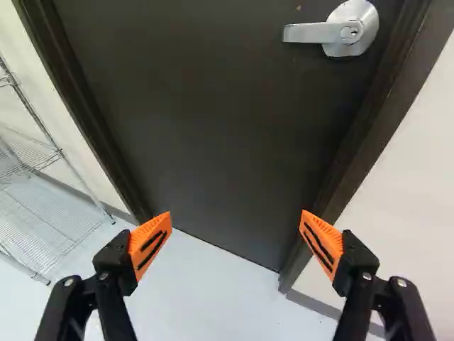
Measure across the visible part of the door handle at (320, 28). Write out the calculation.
Physical span ≈ 15.2 cm
Edge pixels: (284, 28), (378, 28)
Span in the image = 378 - 284 = 94 px
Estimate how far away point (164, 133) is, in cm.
61.6
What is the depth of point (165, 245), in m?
1.076
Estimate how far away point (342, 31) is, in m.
0.261
